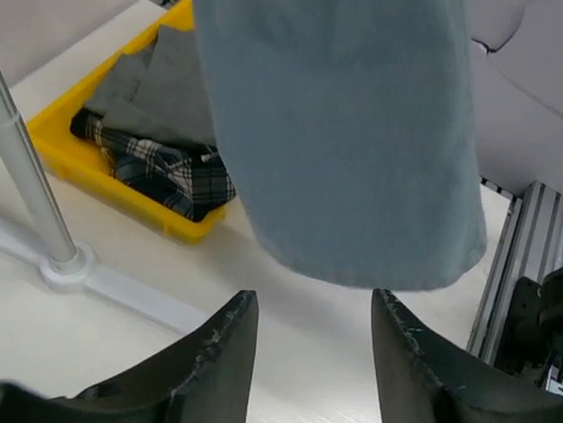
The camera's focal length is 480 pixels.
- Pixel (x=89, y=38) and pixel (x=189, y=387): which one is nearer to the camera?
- pixel (x=189, y=387)
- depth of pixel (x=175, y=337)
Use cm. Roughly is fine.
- about 53 cm
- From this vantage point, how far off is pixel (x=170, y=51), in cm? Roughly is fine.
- about 68 cm
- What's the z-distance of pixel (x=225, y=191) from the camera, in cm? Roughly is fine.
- about 55 cm
